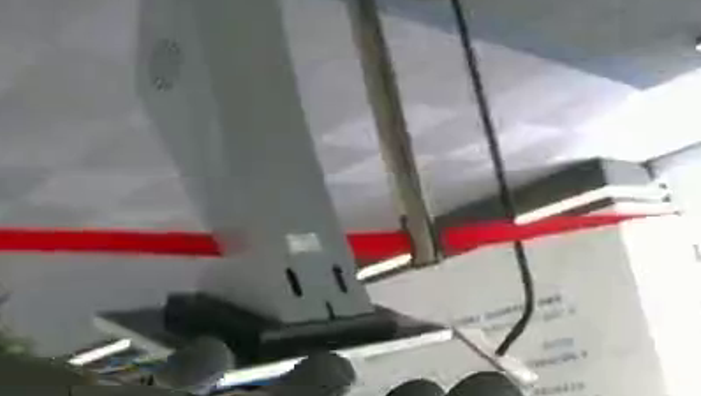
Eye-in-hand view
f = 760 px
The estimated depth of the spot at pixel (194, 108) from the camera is 1181 millimetres.
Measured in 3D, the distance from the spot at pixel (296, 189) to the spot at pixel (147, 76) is 333 millimetres.
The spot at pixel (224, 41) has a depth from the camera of 1195 millimetres.
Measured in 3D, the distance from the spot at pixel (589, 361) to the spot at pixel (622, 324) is 316 millimetres.
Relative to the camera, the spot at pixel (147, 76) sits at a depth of 1278 millimetres.
